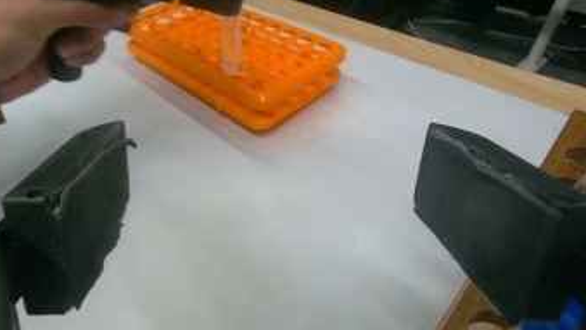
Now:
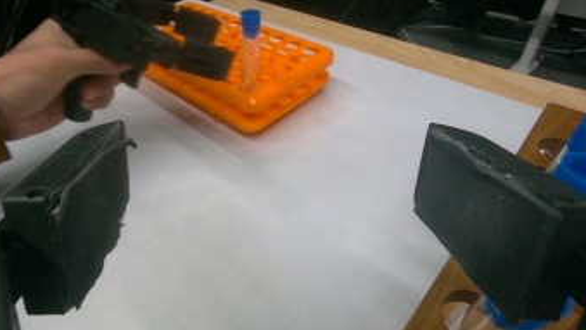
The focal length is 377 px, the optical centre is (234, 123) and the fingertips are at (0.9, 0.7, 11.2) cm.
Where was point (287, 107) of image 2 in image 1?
[297, 105]
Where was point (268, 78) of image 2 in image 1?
[279, 75]
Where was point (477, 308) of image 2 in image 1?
out of view
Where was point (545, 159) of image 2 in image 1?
[574, 171]
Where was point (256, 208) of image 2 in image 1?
[264, 208]
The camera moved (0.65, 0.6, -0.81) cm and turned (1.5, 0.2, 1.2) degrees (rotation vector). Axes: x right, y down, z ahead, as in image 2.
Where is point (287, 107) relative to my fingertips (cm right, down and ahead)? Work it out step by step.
In image 1: (297, 105)
Lens distortion: small
With the camera's turn undone = (297, 105) rotated by (-1.5, -0.2, -1.2) degrees = (295, 114)
Parallax in x = 295 - 287 = 8 px, too small to triangulate
Depth ~ 35.9 cm
Right of the camera = (x - centre x) * depth / focal length = (287 - 234) * 35.9 / 377 = 5.0 cm
Down from the camera = (y - centre y) * depth / focal length = (107 - 123) * 35.9 / 377 = -1.5 cm
From the fingertips = (right, down, depth) - fingertips = (5.0, -1.5, 35.9) - (0.9, 0.7, 11.2) = (4.1, -2.2, 24.7) cm
Would the fingertips close on that exact spot? no
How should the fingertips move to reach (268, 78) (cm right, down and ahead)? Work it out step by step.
In image 1: (279, 75)
Lens distortion: small
With the camera's turn undone = (279, 75) rotated by (-1.5, -0.2, -1.2) degrees = (277, 84)
Parallax in x = 277 - 268 = 9 px, too small to triangulate
Depth ~ 35.6 cm
Right of the camera = (x - centre x) * depth / focal length = (268 - 234) * 35.6 / 377 = 3.2 cm
Down from the camera = (y - centre y) * depth / focal length = (78 - 123) * 35.6 / 377 = -4.2 cm
From the fingertips = (right, down, depth) - fingertips = (3.2, -4.2, 35.6) - (0.9, 0.7, 11.2) = (2.3, -4.9, 24.4) cm
Would the fingertips close on that exact spot? no
